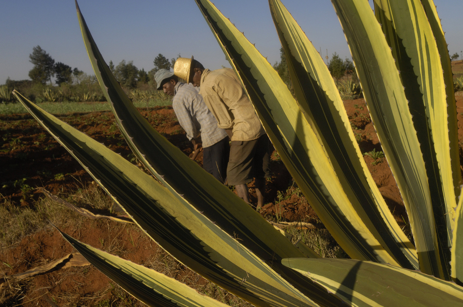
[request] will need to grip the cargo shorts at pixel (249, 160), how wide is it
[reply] roughly 0.45 m
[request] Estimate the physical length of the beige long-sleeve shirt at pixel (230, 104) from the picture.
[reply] roughly 0.71 m
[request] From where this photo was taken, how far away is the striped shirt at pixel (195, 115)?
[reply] roughly 3.78 m
